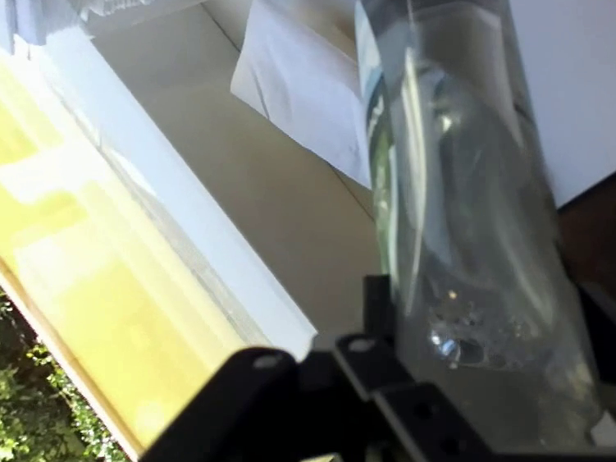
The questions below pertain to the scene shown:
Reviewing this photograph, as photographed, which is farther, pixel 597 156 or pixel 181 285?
pixel 181 285

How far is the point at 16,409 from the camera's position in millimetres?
4180

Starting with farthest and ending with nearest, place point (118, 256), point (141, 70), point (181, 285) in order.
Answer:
point (118, 256) → point (181, 285) → point (141, 70)

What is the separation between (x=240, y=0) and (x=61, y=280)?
1.775ft

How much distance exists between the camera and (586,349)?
5.50 inches

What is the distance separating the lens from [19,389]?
4200 millimetres

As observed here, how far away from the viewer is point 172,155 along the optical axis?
477mm

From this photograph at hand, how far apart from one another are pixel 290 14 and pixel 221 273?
0.225 meters

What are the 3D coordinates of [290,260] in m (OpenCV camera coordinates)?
(-0.012, 0.023, 0.461)

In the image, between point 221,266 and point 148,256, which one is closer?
point 221,266

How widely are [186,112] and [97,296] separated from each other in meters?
0.494

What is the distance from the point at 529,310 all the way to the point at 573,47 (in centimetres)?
20.7

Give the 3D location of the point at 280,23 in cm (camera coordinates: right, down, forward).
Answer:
(-1.7, -14.0, 41.7)

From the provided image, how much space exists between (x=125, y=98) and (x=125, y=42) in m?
0.044

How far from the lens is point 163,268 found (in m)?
0.686

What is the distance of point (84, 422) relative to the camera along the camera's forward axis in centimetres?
408.8

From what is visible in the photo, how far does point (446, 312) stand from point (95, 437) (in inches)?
173.06

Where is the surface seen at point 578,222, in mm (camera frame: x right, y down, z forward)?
(237, -7, 508)

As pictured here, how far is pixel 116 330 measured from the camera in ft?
3.046

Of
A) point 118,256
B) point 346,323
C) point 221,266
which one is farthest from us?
point 118,256

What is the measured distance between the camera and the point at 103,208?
745mm

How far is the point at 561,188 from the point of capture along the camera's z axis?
343 mm
